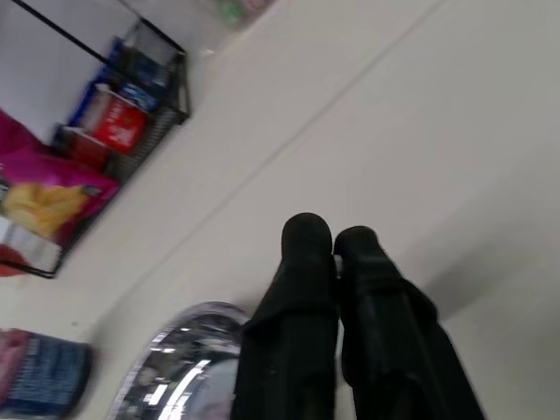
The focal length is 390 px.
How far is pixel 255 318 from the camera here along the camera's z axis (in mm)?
67

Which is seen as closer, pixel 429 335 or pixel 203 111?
pixel 429 335

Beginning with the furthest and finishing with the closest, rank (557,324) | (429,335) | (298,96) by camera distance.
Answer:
(298,96) → (557,324) → (429,335)

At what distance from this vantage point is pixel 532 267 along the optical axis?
0.11 meters

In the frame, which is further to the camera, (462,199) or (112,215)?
(112,215)

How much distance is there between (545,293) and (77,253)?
1.639ft

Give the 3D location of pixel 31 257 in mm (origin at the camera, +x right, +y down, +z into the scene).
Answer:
(-404, 77, 636)

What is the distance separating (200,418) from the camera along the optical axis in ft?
0.61

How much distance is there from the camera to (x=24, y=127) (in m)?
0.46

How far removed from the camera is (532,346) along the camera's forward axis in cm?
10.6

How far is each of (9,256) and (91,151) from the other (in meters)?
0.24

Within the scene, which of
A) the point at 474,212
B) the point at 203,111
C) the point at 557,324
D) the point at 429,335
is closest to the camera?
the point at 429,335

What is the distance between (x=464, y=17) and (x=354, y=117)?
0.07 m

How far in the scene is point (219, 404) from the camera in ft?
0.60

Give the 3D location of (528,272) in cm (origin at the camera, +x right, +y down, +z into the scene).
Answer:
(7.5, 1.9, 11.4)

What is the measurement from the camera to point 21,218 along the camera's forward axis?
466 mm

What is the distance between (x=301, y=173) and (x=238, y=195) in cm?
5.8

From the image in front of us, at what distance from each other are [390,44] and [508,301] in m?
0.16

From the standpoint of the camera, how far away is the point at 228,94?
365 millimetres

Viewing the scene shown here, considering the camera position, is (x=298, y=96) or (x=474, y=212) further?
(x=298, y=96)

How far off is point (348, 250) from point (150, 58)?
0.45m

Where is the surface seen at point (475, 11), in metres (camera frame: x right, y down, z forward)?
(0.094, -0.096, 0.185)

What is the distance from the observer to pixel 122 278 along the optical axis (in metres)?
0.35
